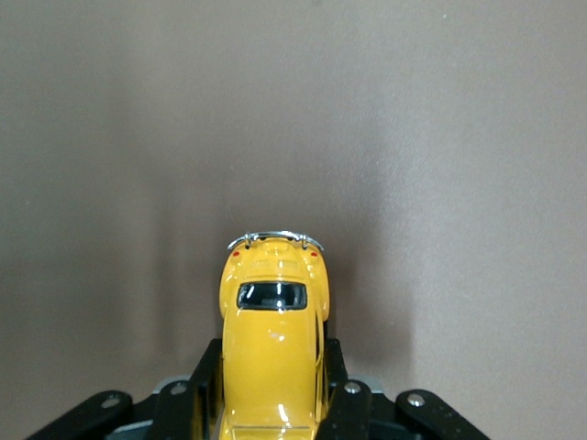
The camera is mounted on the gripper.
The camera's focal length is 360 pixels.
Give the depth of the spot at pixel column 393, row 334 relative to the camera. Report lengths in m.
Answer:
0.153 m
What's the camera's distance to the spot at pixel column 556, row 286 (m)?
Answer:
0.145 m
Not the pixel distance, the real one: how far is the spot at pixel column 164, row 160 from the spot at pixel column 375, row 335 (m)?
Answer:
0.122 m
